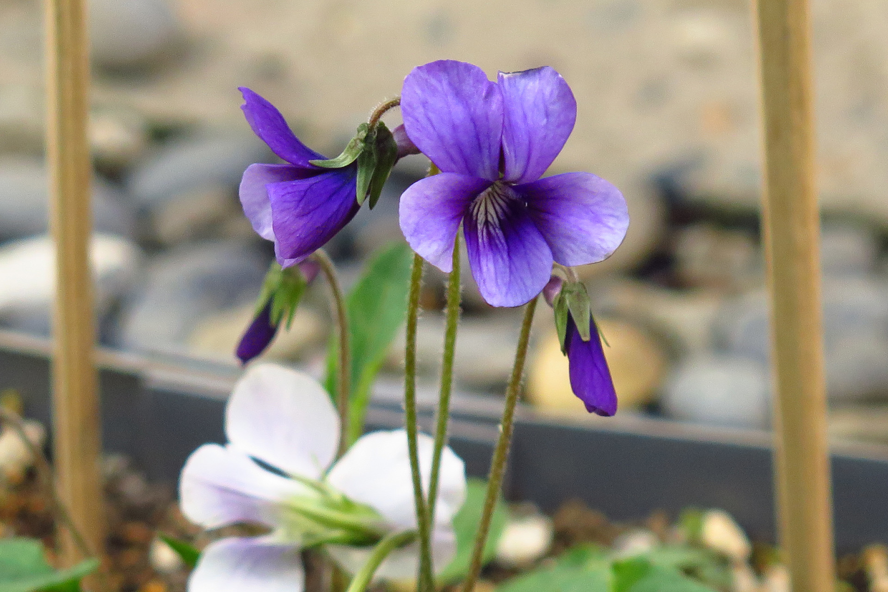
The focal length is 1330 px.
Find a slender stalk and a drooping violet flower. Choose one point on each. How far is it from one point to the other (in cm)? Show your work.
Slender stalk: pixel (445, 377), depth ≈ 13.0 cm
Drooping violet flower: pixel (502, 179), depth ≈ 11.8 cm
Difference in the image plane ≈ 1.9 cm
Depth difference = 13.0 − 11.8 = 1.2 cm
Straight-line distance = √(difference in the image plane² + depth difference²) = √(1.9² + 1.2²) = 2.2 cm
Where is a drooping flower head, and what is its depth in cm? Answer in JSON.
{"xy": [305, 489], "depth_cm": 14.7}
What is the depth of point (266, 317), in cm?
14.2
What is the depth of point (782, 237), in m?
0.146
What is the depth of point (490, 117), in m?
0.114
